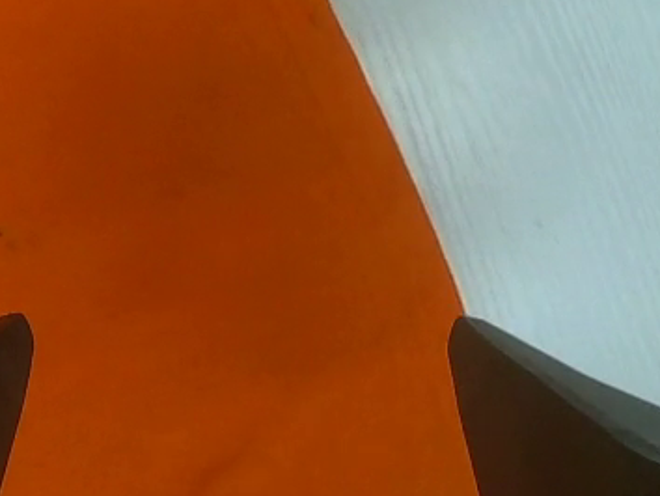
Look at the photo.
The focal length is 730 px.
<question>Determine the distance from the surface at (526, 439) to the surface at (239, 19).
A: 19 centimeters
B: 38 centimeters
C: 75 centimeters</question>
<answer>A</answer>
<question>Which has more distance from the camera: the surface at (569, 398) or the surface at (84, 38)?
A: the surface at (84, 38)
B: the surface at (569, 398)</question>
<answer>A</answer>
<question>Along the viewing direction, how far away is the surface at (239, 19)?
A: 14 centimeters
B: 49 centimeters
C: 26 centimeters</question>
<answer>C</answer>
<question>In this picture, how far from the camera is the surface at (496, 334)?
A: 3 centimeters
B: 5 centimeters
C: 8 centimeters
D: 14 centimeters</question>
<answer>D</answer>
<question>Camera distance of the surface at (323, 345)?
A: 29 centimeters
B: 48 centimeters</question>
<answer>A</answer>
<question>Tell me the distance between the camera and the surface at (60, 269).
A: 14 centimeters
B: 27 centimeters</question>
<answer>B</answer>
